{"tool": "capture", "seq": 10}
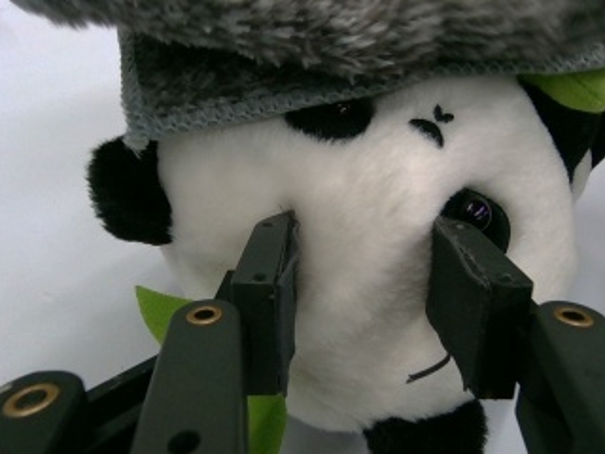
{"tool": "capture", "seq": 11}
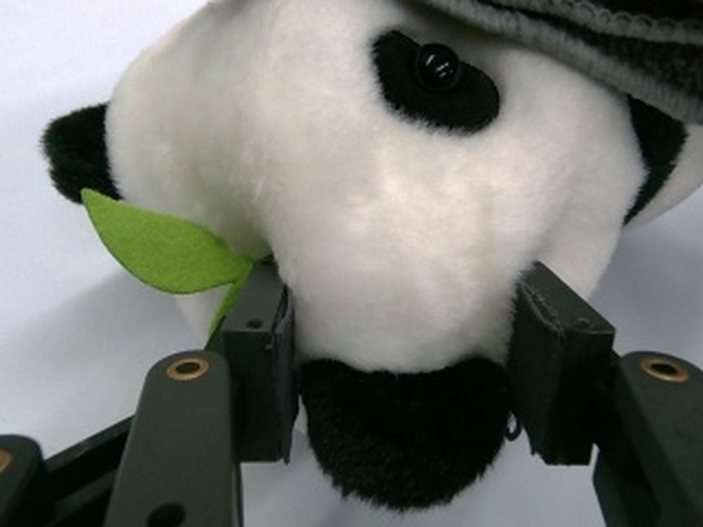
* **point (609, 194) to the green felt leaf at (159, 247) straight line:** 9.6 cm
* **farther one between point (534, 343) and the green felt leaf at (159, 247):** the green felt leaf at (159, 247)
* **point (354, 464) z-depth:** 10.6 cm
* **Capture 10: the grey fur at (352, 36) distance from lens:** 9.5 cm
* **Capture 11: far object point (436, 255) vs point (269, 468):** point (269, 468)
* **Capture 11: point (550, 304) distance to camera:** 7.9 cm
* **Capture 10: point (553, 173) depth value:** 10.4 cm
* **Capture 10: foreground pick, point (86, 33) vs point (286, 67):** point (286, 67)
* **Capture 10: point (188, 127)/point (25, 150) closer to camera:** point (188, 127)
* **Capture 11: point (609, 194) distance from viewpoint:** 10.0 cm
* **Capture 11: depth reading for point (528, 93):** 11.0 cm
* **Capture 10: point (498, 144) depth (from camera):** 11.1 cm
